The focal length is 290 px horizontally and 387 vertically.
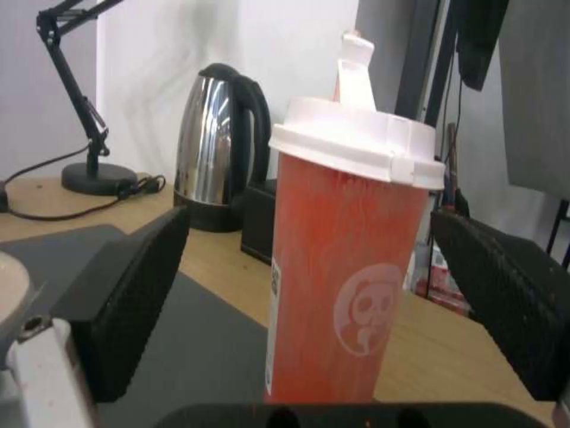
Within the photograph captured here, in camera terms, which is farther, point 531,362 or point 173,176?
point 173,176

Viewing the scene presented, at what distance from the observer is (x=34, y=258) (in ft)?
1.194

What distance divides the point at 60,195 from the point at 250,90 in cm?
41.2

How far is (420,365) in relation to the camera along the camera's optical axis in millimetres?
347

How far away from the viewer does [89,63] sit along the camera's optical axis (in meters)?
0.920

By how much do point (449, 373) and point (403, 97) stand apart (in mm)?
396

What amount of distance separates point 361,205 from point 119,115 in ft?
3.300

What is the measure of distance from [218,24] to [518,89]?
132.2 cm

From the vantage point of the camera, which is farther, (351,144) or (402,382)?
(402,382)

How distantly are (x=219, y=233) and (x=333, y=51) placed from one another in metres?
0.336

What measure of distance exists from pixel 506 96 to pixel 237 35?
1.358 meters

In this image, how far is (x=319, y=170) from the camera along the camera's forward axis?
116mm

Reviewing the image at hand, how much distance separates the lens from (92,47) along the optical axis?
0.911m

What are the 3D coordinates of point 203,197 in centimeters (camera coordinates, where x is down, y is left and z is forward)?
(-2.2, 16.1, 55.4)

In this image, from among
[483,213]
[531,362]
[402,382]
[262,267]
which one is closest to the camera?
[531,362]

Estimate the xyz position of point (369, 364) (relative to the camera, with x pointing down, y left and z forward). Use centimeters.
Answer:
(5.5, -4.0, 14.0)

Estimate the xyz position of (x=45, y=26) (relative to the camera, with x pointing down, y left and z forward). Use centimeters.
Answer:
(-29.9, 51.7, 61.2)

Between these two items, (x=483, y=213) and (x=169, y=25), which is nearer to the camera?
(x=169, y=25)

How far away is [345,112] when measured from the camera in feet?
0.384

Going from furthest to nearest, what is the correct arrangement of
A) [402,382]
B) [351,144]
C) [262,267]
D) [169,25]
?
[169,25] → [262,267] → [402,382] → [351,144]

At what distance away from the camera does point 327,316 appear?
5.05 inches

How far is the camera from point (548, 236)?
2.014m

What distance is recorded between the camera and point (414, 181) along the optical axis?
0.366 ft
